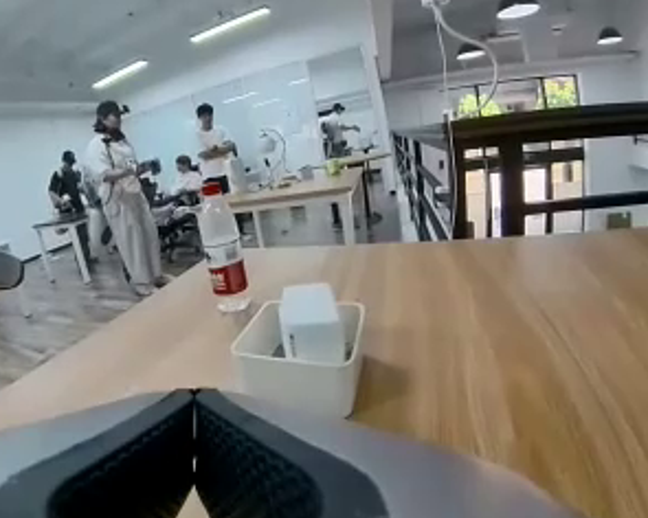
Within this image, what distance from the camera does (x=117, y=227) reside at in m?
2.266

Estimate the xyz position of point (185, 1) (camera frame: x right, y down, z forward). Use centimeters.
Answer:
(-166.5, -367.3, 360.5)

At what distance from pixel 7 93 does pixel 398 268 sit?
6057 mm

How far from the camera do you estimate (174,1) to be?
3495mm

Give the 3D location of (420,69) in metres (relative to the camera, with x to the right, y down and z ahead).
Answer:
(1.732, -2.985, 5.158)

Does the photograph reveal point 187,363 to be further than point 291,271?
No

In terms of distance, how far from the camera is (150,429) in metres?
0.077

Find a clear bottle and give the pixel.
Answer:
[220,251]

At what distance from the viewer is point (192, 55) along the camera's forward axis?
4.605 meters

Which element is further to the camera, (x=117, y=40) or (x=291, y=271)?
(x=117, y=40)

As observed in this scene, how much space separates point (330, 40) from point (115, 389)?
5.383 metres

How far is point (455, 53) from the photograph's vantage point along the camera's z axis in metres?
5.089

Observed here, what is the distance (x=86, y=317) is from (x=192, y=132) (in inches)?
142.25

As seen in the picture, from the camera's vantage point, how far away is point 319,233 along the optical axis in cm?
376.8

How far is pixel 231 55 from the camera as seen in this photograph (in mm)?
4615

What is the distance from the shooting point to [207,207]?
0.509 m

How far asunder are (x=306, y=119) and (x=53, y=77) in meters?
4.471
